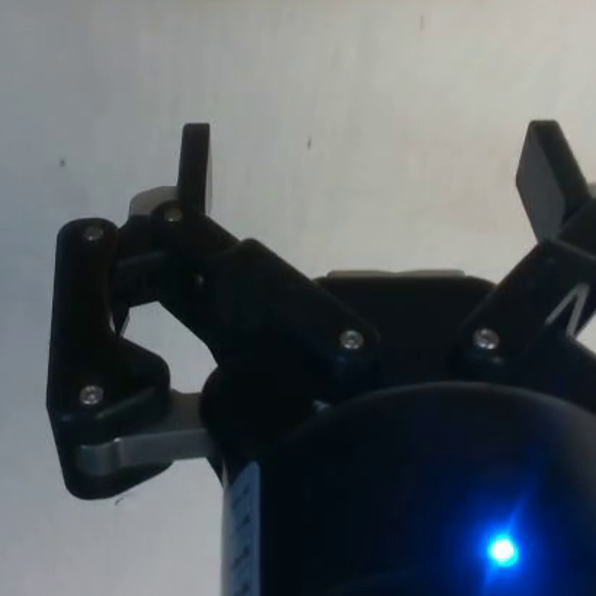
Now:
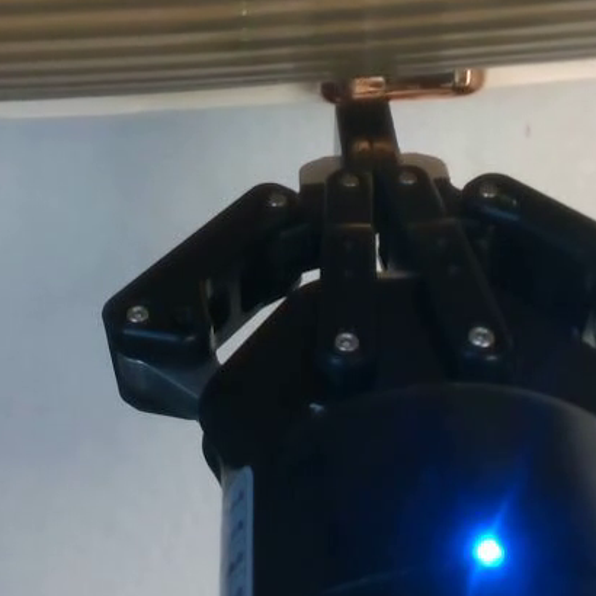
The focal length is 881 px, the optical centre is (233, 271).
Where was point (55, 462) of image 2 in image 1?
out of view
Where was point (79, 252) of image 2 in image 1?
out of view
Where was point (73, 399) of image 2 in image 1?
out of view
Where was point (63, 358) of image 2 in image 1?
out of view
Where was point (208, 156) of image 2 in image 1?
[92, 45]
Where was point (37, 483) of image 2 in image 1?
out of view
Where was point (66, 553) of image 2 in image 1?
out of view
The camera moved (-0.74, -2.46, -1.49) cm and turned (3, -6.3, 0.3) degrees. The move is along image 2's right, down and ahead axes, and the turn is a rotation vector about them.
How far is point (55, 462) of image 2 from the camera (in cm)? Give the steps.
Same point in image 1: out of view, so can't triangulate
Estimated depth ≈ 51.5 cm
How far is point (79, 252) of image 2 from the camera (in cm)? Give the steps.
Same point in image 1: out of view, so can't triangulate
Estimated depth ≈ 44.8 cm
